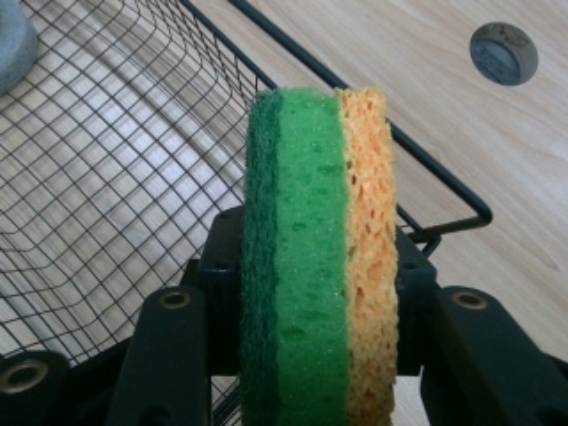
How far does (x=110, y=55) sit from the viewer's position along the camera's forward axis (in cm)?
23.4

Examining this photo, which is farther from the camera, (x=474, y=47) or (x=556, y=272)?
(x=474, y=47)

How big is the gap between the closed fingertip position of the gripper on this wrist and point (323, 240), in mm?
46

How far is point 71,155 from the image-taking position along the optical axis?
0.218 metres

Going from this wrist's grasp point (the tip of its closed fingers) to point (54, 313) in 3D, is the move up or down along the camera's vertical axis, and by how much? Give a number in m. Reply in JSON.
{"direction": "down", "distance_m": 0.047}

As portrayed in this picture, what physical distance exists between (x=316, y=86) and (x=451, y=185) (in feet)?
0.512

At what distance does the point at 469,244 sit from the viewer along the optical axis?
0.782 feet

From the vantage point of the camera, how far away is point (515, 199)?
248 mm

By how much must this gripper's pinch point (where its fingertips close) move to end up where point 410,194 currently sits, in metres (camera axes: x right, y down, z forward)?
(0.074, -0.018, 0.128)

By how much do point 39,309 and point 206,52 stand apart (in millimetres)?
174

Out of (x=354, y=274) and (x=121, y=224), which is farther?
(x=121, y=224)

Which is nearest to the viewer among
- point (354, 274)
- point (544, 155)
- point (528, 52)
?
point (354, 274)

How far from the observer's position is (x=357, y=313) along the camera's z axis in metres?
0.066

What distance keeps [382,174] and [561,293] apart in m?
0.232

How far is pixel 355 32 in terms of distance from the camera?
0.259 metres

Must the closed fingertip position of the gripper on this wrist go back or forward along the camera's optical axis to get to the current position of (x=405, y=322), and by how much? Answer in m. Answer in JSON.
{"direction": "back", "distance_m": 0.035}

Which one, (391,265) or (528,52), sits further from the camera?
(528,52)

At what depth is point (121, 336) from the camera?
202 millimetres

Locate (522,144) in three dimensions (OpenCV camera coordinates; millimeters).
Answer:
(155, -45, 257)

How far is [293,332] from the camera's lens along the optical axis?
0.211 ft

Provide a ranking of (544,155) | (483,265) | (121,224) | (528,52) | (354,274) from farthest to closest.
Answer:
(528,52)
(544,155)
(483,265)
(121,224)
(354,274)

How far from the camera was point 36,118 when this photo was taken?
22.1 cm

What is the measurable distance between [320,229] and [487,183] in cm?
22.0

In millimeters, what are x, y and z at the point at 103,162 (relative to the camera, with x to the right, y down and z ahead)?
(-105, -29, 220)

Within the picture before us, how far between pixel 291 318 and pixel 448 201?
0.676 feet

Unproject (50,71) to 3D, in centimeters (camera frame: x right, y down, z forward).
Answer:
(-14.2, -8.6, 22.8)

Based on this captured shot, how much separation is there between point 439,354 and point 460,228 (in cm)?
6.9
